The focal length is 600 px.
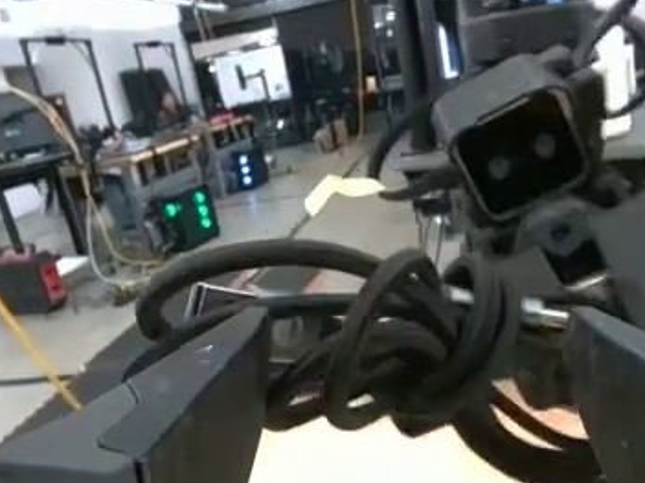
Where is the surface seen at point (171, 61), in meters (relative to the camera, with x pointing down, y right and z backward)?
(-1.572, -1.306, -5.275)

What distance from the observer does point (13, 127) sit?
3.995m

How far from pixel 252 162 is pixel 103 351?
2822 millimetres

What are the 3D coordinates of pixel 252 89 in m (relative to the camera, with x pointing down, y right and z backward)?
(-1.364, -0.615, -5.371)

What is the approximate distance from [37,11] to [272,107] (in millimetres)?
2055

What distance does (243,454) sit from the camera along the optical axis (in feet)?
0.295

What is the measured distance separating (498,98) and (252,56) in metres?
5.366

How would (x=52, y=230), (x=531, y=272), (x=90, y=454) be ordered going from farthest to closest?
(x=52, y=230) → (x=531, y=272) → (x=90, y=454)

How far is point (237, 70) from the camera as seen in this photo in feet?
17.482

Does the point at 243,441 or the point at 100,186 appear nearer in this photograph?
the point at 243,441

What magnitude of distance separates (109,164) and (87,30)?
1485 mm

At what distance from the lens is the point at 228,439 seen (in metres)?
0.083

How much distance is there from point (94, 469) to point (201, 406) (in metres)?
0.019

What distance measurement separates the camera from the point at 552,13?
10.87 inches

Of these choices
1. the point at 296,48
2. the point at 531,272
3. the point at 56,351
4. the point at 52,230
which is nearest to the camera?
the point at 531,272

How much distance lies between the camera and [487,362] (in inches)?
5.43

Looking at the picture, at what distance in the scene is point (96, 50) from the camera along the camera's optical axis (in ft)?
16.598

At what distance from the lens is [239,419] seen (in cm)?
8.8

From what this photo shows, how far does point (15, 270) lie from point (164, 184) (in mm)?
1295

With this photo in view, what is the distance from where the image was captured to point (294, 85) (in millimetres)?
5356

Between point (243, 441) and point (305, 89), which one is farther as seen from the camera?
point (305, 89)

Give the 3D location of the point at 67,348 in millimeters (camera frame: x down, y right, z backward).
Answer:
(558, -1331, -3196)

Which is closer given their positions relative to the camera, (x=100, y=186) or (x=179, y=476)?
(x=179, y=476)
